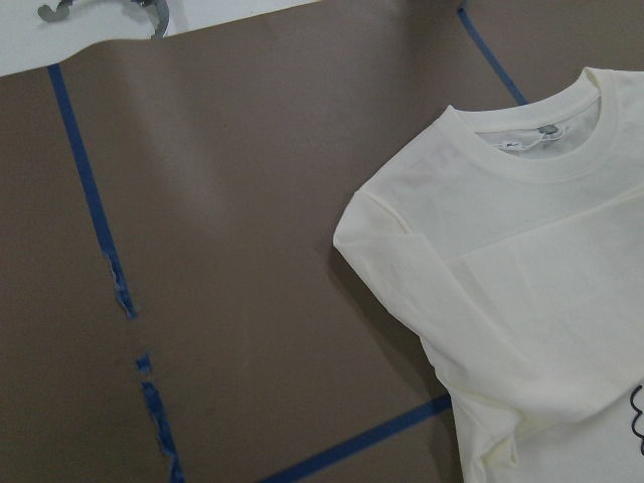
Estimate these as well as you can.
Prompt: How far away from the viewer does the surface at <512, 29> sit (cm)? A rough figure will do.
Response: 49

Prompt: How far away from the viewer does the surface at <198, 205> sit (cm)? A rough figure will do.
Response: 38

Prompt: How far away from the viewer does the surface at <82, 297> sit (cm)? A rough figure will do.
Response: 34

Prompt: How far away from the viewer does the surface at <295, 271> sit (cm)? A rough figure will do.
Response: 36

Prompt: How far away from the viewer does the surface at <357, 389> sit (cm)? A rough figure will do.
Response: 33

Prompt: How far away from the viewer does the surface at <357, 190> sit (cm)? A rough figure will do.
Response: 40

